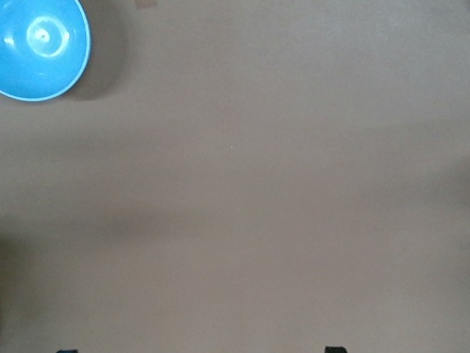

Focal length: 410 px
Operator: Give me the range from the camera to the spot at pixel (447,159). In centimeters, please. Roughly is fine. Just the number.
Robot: 54
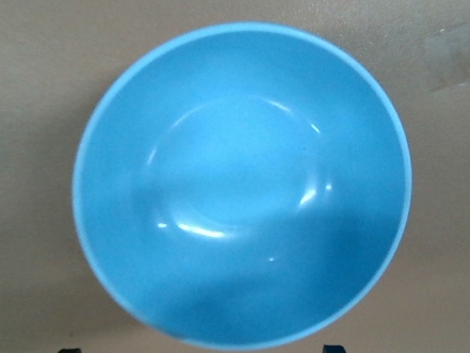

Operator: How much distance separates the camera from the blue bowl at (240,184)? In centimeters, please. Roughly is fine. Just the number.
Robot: 20
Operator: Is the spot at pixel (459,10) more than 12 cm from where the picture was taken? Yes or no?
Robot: Yes
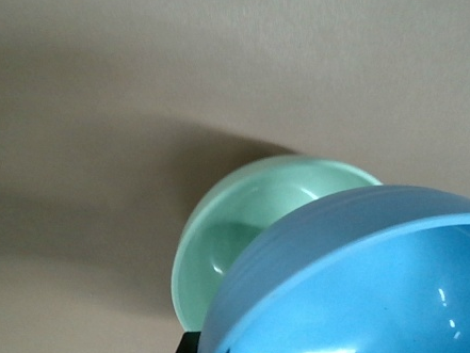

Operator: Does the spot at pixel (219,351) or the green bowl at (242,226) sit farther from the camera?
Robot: green bowl at (242,226)
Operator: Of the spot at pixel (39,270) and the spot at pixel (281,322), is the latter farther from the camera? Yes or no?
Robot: No
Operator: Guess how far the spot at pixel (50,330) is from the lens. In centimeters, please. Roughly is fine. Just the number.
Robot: 26
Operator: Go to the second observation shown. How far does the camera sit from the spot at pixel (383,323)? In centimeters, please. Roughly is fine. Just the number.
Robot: 25
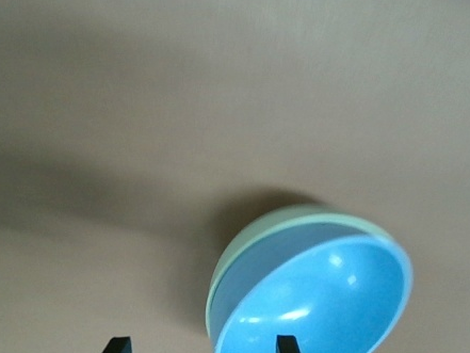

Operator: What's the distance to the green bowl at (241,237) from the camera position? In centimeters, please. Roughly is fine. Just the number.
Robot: 26
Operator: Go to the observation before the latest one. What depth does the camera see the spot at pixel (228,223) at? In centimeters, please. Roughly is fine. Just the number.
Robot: 24
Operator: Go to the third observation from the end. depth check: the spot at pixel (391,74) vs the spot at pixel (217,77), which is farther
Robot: spot at pixel (391,74)
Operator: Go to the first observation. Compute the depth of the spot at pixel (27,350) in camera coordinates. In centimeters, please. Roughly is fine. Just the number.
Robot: 58
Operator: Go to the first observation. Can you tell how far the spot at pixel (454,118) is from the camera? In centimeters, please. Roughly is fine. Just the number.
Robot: 53
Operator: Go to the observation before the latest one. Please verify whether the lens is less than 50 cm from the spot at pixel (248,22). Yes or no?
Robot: Yes
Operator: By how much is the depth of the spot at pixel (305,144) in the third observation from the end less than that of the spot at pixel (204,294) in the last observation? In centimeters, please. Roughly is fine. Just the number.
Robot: 11
